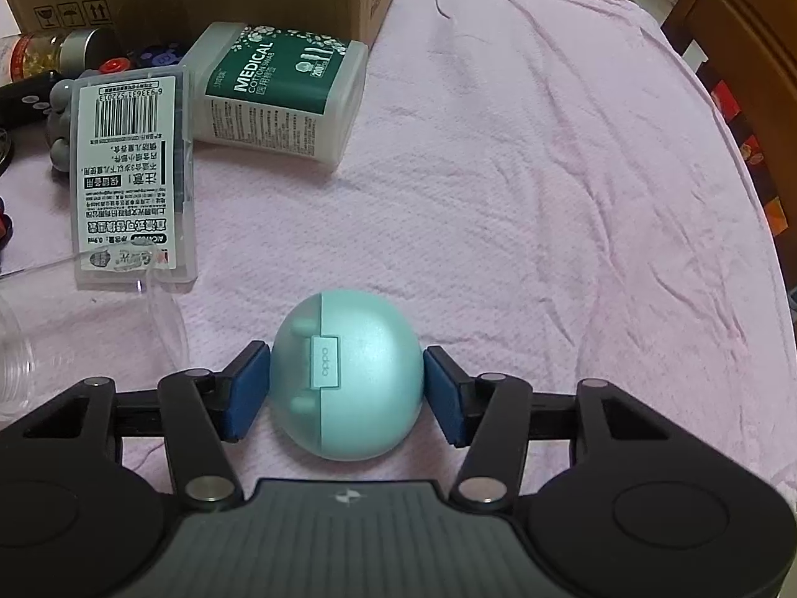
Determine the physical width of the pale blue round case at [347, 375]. 4.7 cm
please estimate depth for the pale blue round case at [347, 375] 13.0 cm
